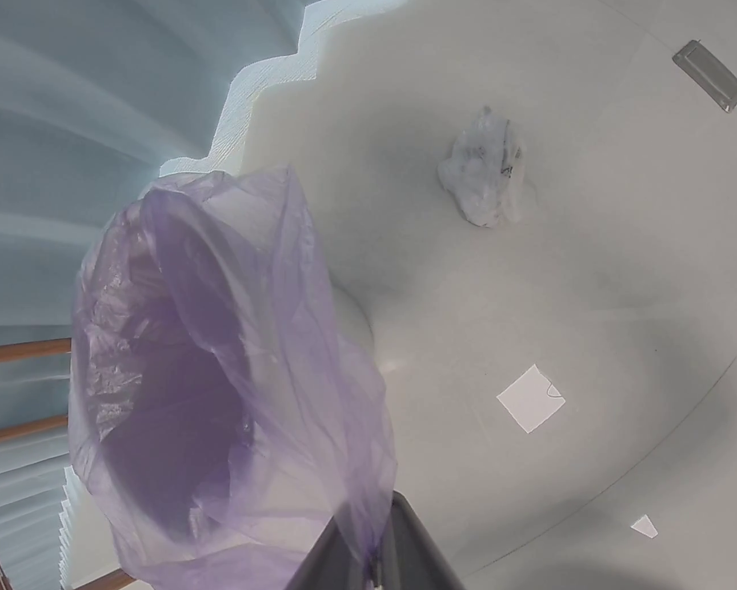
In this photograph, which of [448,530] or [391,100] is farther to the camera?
[391,100]

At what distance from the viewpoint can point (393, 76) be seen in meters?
0.390

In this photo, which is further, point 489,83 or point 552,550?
point 489,83

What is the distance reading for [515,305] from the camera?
30.7cm

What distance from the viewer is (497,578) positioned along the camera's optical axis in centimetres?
26.0

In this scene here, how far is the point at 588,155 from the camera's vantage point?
0.977ft

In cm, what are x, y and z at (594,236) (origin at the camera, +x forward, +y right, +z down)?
(28.8, 25.4, -7.6)

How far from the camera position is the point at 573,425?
0.881ft

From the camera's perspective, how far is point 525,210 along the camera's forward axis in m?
0.315

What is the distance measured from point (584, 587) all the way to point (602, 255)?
1.450ft

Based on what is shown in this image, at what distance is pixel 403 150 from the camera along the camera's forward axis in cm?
37.0

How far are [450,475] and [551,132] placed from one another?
43.9cm

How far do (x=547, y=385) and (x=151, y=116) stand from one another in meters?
0.604

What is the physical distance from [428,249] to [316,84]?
13.20 inches

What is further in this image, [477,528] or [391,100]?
[391,100]

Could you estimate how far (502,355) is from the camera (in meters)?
0.306

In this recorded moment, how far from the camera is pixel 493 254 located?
0.321 meters

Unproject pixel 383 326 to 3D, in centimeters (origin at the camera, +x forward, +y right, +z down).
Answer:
(35.3, 1.7, 3.7)

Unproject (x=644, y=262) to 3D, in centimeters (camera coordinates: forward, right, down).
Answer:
(26.6, 31.5, -5.1)

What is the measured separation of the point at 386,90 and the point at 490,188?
0.238m

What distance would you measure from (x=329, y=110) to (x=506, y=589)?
729mm
